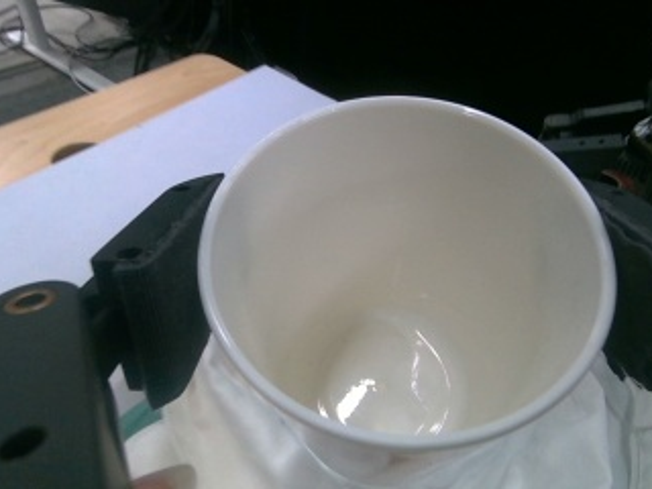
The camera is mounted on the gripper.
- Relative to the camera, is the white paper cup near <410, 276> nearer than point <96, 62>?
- Yes
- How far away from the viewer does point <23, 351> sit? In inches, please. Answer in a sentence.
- From the lens, point <23, 351> is about 2.5 inches away.
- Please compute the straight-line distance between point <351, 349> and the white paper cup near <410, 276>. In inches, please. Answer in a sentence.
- The real-world distance between point <351, 349> and the white paper cup near <410, 276> is approximately 1.4 inches.
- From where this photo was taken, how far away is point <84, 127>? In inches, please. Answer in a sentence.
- Measured from the camera, point <84, 127> is 18.2 inches away.
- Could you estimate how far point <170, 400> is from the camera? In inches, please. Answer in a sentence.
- The camera sees point <170, 400> at a depth of 3.4 inches.
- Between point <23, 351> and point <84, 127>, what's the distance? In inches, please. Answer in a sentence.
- Point <23, 351> and point <84, 127> are 18.4 inches apart.
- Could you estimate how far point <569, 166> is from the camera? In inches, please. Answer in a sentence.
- The distance between the camera and point <569, 166> comes out to 9.6 inches.
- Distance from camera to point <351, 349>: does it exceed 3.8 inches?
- Yes
